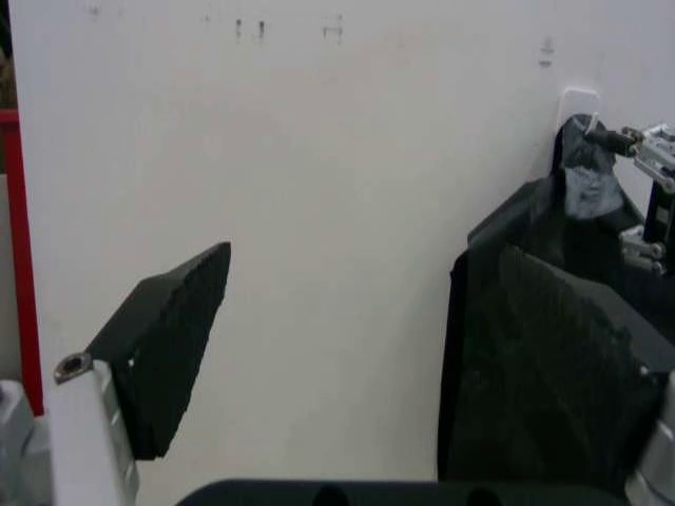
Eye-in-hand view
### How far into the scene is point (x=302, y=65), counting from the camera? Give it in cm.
45.2 cm

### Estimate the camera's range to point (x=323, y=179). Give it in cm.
47.3 cm

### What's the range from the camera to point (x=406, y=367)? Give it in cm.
51.1 cm

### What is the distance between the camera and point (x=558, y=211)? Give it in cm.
43.4 cm

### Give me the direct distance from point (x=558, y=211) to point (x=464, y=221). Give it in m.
0.113 m

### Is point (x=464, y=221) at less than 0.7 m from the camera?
yes

